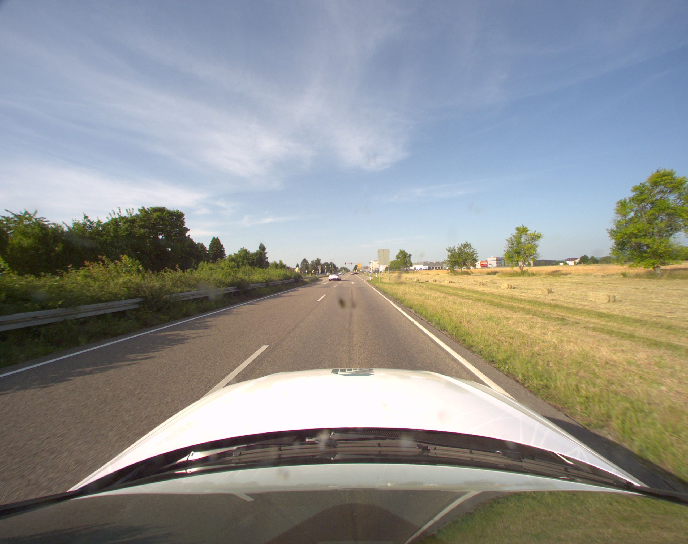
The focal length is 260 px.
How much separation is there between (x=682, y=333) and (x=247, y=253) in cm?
7944

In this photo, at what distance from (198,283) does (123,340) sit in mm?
5580

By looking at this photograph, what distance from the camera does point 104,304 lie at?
6846 mm

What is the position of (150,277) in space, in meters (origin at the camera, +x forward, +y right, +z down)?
(8.75, -6.75, 0.23)

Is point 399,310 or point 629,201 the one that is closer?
point 399,310

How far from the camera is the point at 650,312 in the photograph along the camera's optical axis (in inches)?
353

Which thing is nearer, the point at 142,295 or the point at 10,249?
the point at 142,295

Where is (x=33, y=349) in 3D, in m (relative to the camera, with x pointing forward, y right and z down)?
(4.96, -6.08, 1.50)

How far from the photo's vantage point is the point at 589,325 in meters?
7.64

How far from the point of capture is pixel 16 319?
16.6 feet

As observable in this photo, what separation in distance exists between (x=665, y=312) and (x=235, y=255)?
76001 mm

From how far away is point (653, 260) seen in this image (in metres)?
21.9

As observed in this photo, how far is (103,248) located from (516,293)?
38708 mm

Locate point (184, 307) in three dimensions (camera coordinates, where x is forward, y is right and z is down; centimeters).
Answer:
(967, -617, 136)

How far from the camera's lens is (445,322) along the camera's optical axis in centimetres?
721

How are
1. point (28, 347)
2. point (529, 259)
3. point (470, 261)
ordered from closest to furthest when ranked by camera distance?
point (28, 347)
point (529, 259)
point (470, 261)

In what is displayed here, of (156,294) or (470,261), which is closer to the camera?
(156,294)

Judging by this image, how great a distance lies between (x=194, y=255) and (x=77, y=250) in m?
14.4

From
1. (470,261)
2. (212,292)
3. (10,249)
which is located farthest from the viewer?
(470,261)

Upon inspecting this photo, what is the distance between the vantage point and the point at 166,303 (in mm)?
8872

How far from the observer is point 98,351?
515cm

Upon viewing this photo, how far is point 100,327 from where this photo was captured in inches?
252

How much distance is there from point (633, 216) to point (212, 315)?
33695 mm
